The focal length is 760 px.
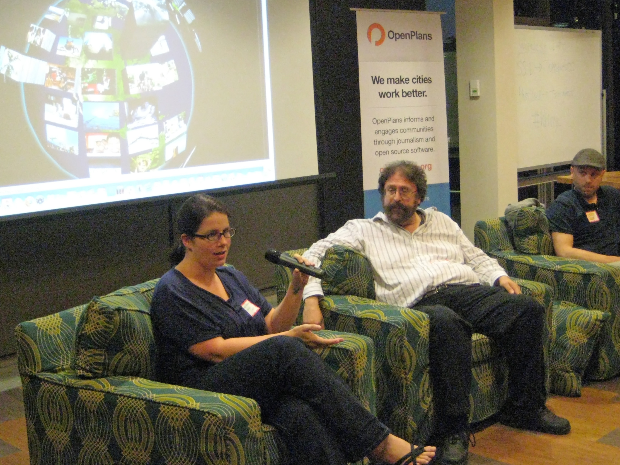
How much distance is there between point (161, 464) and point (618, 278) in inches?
91.9

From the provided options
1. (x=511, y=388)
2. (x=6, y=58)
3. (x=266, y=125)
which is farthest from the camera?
(x=266, y=125)

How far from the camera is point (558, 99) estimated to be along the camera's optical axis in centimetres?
727

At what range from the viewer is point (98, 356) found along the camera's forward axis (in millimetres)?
2080

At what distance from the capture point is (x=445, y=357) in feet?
8.67

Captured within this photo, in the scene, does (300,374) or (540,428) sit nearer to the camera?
(300,374)

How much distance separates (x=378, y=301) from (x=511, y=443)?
73cm

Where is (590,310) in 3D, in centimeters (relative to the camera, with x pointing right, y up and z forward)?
(123, -34, 331)

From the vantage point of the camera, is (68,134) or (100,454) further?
(68,134)

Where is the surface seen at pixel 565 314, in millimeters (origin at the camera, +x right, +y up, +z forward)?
(1125, -359, 3325)

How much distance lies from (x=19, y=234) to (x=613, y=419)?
2.85 m

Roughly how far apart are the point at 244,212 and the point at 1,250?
1.52 meters

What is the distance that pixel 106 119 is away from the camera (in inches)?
154

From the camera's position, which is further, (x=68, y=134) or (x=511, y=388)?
(x=68, y=134)

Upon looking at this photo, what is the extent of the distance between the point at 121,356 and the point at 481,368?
1.43 meters

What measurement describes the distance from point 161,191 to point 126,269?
0.48 metres

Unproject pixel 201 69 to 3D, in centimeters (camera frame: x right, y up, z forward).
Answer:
(-62, 92, 432)

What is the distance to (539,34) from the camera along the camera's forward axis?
22.8 ft

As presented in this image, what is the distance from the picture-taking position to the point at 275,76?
4727mm

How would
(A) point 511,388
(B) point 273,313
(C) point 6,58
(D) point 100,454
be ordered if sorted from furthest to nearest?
1. (C) point 6,58
2. (A) point 511,388
3. (B) point 273,313
4. (D) point 100,454

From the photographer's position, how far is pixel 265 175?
4.71m

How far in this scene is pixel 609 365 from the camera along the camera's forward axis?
3.40 metres

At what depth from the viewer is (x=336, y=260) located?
2963 mm
